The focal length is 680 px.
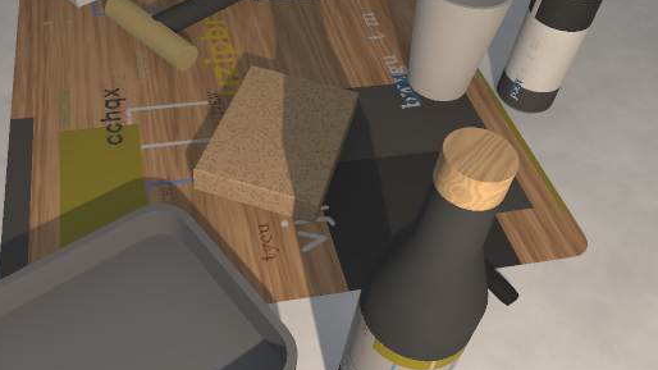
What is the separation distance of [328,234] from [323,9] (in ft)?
0.99

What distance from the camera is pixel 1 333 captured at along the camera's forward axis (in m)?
0.43

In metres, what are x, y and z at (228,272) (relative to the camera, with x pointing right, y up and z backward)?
(-0.068, -0.059, -0.455)

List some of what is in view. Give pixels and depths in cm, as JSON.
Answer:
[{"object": "can", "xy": [551, 35], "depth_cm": 58.0}, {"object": "bottle", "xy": [423, 295], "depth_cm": 31.1}]

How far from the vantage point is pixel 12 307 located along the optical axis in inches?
17.51

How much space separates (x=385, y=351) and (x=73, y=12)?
20.03 inches

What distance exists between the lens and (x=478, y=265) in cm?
31.0

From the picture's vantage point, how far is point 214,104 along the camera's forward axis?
606mm

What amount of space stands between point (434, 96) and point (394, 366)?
1.142 ft

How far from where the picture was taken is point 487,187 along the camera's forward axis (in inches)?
10.40

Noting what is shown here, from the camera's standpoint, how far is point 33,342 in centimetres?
43.4

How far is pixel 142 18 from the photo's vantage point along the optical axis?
634 mm

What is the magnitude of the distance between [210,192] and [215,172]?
2.3 cm

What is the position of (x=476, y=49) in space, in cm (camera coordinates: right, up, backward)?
(12.8, 11.8, -59.6)

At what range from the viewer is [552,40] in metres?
0.58
